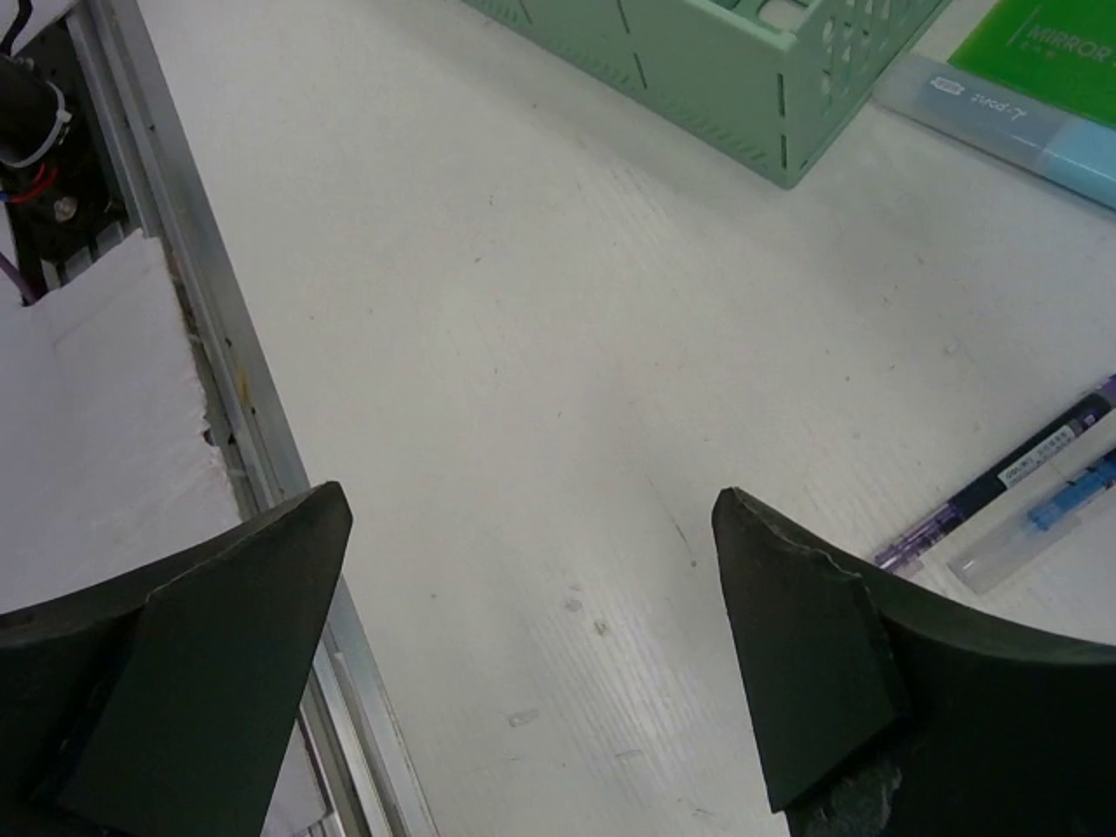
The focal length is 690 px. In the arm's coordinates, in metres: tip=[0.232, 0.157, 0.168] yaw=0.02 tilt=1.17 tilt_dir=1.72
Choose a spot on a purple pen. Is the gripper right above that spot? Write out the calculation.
Purple pen: pixel (1003, 487)
Where the gripper would land: (651, 559)
Offset right in the picture ≈ 0.132 m
Offset up in the picture ≈ 0.022 m
Picture right, in the arm's axes = (cos(yaw), sin(yaw)) = (cos(0.02), sin(0.02)) = (1.000, 0.020)
Picture up, in the arm's axes = (-sin(yaw), cos(yaw)) = (-0.020, 1.000)
Move = offset right × picture right + offset up × picture up = 0.132 × (1.000, 0.020) + 0.022 × (-0.020, 1.000) = (0.132, 0.025) m
Target = tip + move = (0.232, 0.157) + (0.132, 0.025) = (0.364, 0.182) m
Length of the move = √(0.132² + 0.025²) = 0.134 m
Lined up (within 0.02 m)? 0.134 ≥ 0.02, so no
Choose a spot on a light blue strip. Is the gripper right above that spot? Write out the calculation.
Light blue strip: pixel (977, 108)
Where the gripper would land: (651, 559)
Offset right in the picture ≈ 0.141 m
Offset up in the picture ≈ 0.172 m
Picture right, in the arm's axes = (cos(yaw), sin(yaw)) = (cos(0.02), sin(0.02)) = (1.000, 0.020)
Picture up, in the arm's axes = (-sin(yaw), cos(yaw)) = (-0.020, 1.000)
Move = offset right × picture right + offset up × picture up = 0.141 × (1.000, 0.020) + 0.172 × (-0.020, 1.000) = (0.138, 0.175) m
Target = tip + move = (0.232, 0.157) + (0.138, 0.175) = (0.370, 0.332) m
Length of the move = √(0.138² + 0.175²) = 0.223 m
Lined up (within 0.02 m)? 0.223 ≥ 0.02, so no
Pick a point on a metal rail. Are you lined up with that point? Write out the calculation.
Metal rail: pixel (229, 367)
Where the gripper would land: (651, 559)
Offset right in the picture ≈ -0.246 m
Offset up in the picture ≈ 0.116 m
Picture right, in the arm's axes = (cos(yaw), sin(yaw)) = (cos(0.02), sin(0.02)) = (1.000, 0.020)
Picture up, in the arm's axes = (-sin(yaw), cos(yaw)) = (-0.020, 1.000)
Move = offset right × picture right + offset up × picture up = -0.246 × (1.000, 0.020) + 0.116 × (-0.020, 1.000) = (-0.248, 0.111) m
Target = tip + move = (0.232, 0.157) + (-0.248, 0.111) = (-0.016, 0.268) m
Length of the move = √((-0.248)² + 0.111²) = 0.272 m
Lined up (within 0.02 m)? 0.272 ≥ 0.02, so no
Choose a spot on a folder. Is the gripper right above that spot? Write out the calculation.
Folder: pixel (1047, 42)
Where the gripper would land: (651, 559)
Offset right in the picture ≈ 0.171 m
Offset up in the picture ≈ 0.199 m
Picture right, in the arm's axes = (cos(yaw), sin(yaw)) = (cos(0.02), sin(0.02)) = (1.000, 0.020)
Picture up, in the arm's axes = (-sin(yaw), cos(yaw)) = (-0.020, 1.000)
Move = offset right × picture right + offset up × picture up = 0.171 × (1.000, 0.020) + 0.199 × (-0.020, 1.000) = (0.167, 0.202) m
Target = tip + move = (0.232, 0.157) + (0.167, 0.202) = (0.399, 0.359) m
Length of the move = √(0.167² + 0.202²) = 0.262 m
Lined up (within 0.02 m)? 0.262 ≥ 0.02, so no
